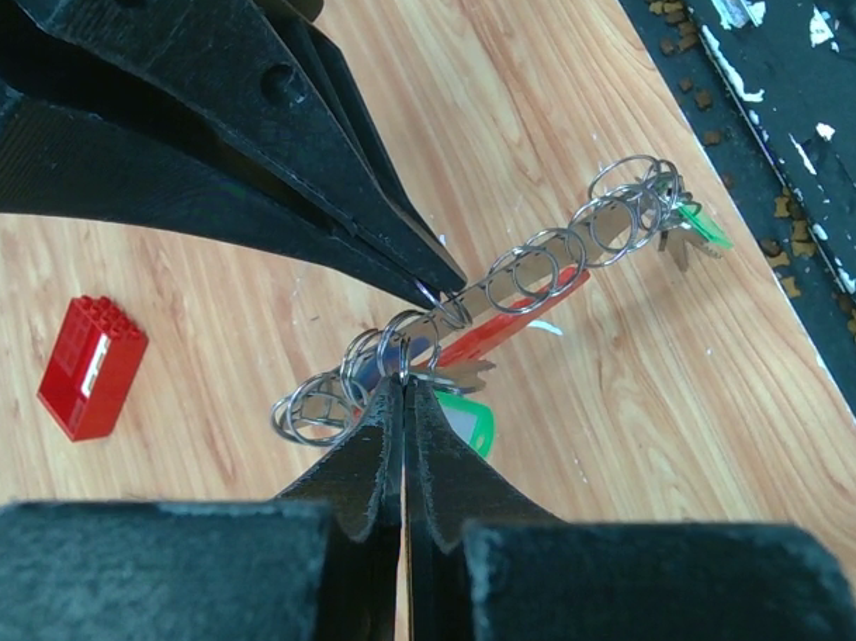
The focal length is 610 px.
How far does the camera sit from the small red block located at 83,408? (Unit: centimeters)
47.7 cm
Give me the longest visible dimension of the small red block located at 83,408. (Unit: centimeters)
11.1 cm
